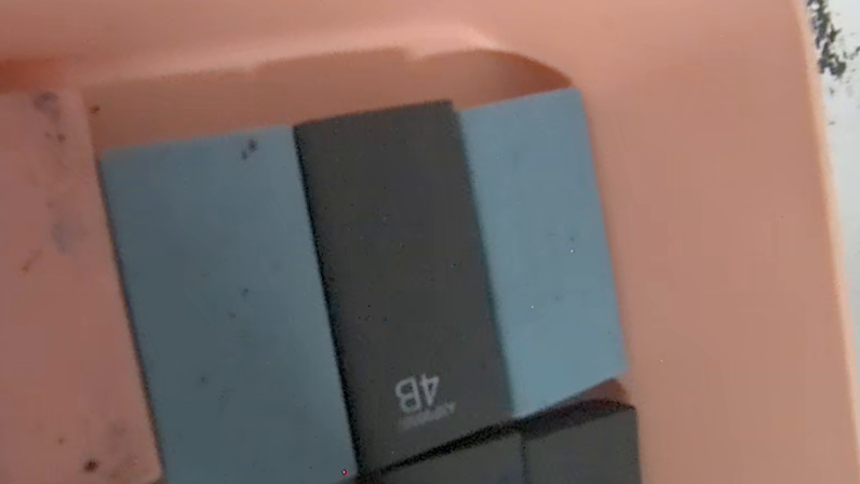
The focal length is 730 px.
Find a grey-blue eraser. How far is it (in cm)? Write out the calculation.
Location: (201, 201)
Opposite edges: (137, 346), (326, 308)
Apparent size = sqrt((326 - 137)**2 + (346 - 308)**2) = 193 px
Physical size ~ 2.4 cm
Depth = focal length * physical size / apparent size = 730 * 2.4 / 193 = 9.1 cm
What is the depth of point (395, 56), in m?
0.109
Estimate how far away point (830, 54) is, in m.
0.160
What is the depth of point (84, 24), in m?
0.081
